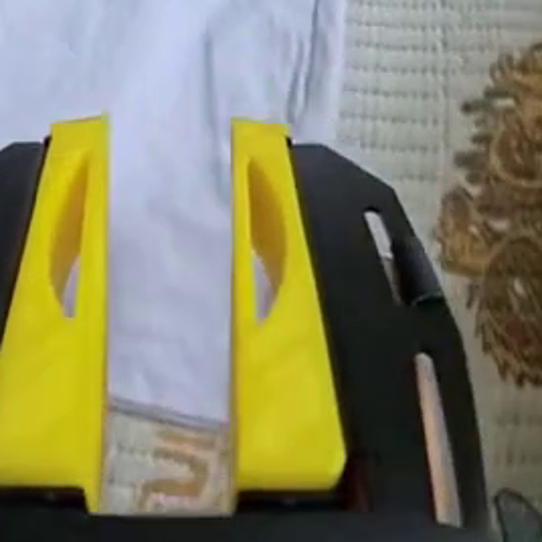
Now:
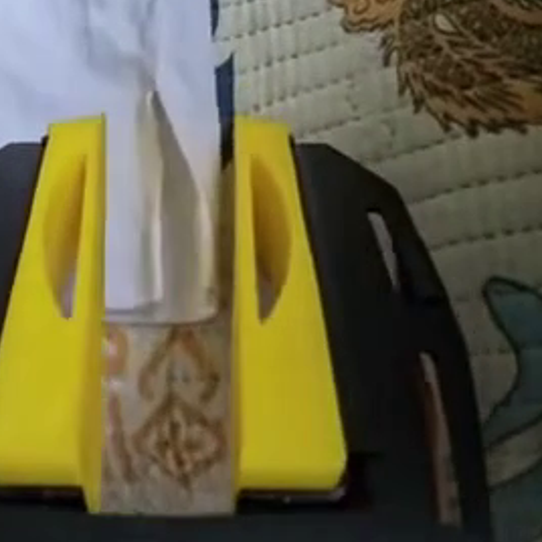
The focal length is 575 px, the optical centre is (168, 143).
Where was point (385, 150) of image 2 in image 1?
hidden
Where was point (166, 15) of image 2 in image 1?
hidden
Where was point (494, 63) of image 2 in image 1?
out of view
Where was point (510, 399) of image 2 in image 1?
out of view
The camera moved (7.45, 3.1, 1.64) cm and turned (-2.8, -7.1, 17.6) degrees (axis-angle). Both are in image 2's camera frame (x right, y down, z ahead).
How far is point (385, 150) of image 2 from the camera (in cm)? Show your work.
In image 1: hidden, so can't triangulate
Depth by eye ≈ 13.8 cm
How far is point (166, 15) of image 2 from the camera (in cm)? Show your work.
In image 1: hidden, so can't triangulate
Depth by eye ≈ 17.6 cm
